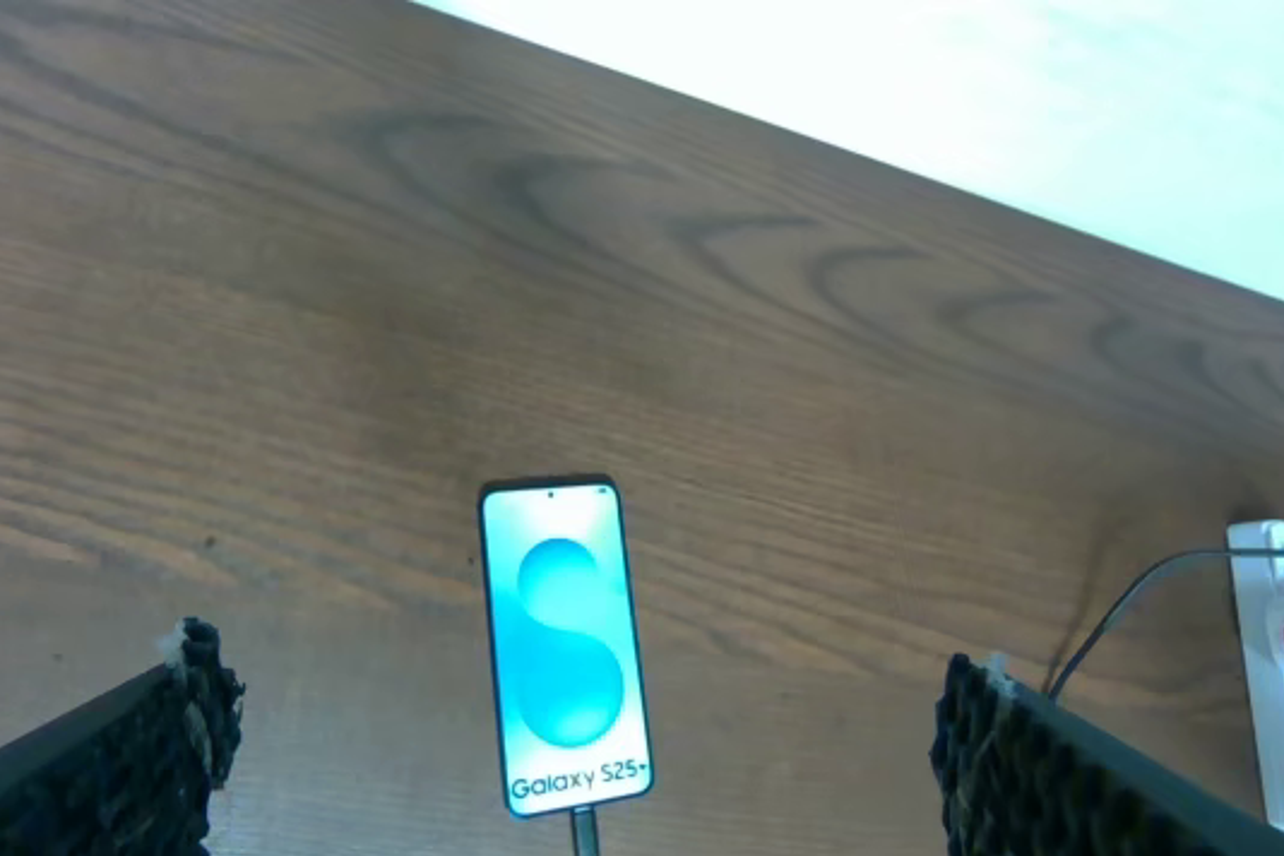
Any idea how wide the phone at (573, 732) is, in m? Roughly 0.074 m
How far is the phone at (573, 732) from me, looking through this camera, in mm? Roughly 382 mm
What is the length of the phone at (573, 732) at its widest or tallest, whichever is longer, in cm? Roughly 16.0 cm
